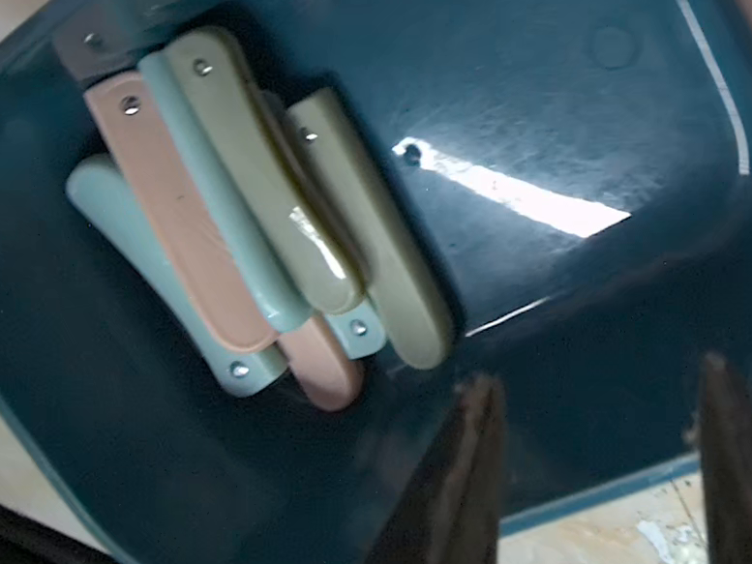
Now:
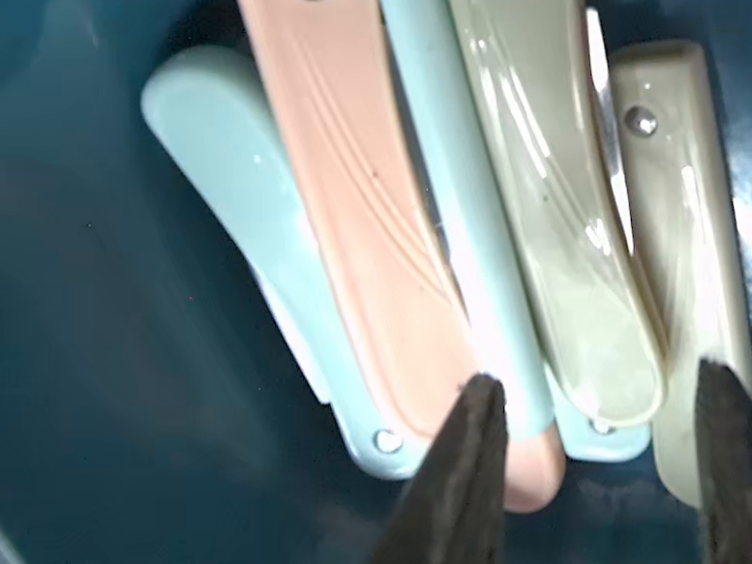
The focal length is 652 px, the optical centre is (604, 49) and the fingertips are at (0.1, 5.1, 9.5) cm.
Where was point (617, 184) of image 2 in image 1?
[307, 175]
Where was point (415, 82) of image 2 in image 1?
[182, 143]
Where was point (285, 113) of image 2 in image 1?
[130, 178]
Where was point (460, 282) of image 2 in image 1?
[232, 250]
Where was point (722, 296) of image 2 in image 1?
[382, 226]
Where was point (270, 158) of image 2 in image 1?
[133, 205]
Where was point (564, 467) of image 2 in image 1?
[355, 368]
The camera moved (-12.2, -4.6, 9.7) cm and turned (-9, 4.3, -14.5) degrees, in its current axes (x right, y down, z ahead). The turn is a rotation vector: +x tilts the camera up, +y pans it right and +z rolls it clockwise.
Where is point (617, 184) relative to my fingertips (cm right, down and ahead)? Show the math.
Match in image 1: (307, 175)
Lens distortion: small
Corrected for the turn = (307, 175) rotated by (9, -4.3, 14.5) degrees = (239, -12)
Disparity in x = 239 - 617 = -378 px
Pixels from centre = 239 - 604 = -365 px
Depth = (focal length · move right - pixels from centre · move ahead) / disparity = (652 · (-12.2) - (-365) · 9.7) / (-378) = (-7954.4 - (-3540.5)) / (-378) = -4413.9 / (-378) = 11.7 cm
Right of the camera = (x - centre x) · depth / focal length = (617 - 604) · 11.7 / 652 = 0.2 cm
Down from the camera = (y - centre y) · depth / focal length = (184 - 49) · 11.7 / 652 = 2.4 cm
Offset = (right, down, depth) - fingertips = (0.2, 2.4, 11.7) - (0.1, 5.1, 9.5) = (0.1, -2.7, 2.2) cm
Between the fingers? no
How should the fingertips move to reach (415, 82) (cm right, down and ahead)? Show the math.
Match in image 1: (182, 143)
Lens distortion: small
Corrected for the turn = (182, 143) rotated by (9, -4.3, 14.5) degrees = (110, -78)
Disparity in x = 110 - 415 = -305 px
Pixels from centre = 110 - 604 = -494 px
Depth = (focal length · move right - pixels from centre · move ahead) / disparity = (652 · (-12.2) - (-494) · 9.7) / (-305) = (-7954.4 - (-4791.8)) / (-305) = -3162.6 / (-305) = 10.4 cm
Right of the camera = (x - centre x) · depth / focal length = (415 - 604) · 10.4 / 652 = -3.0 cm
Down from the camera = (y - centre y) · depth / focal length = (82 - 49) · 10.4 / 652 = 0.5 cm
Offset = (right, down, depth) - fingertips = (-3.0, 0.5, 10.4) - (0.1, 5.1, 9.5) = (-3.1, -4.6, 0.9) cm
Between the fingers? no
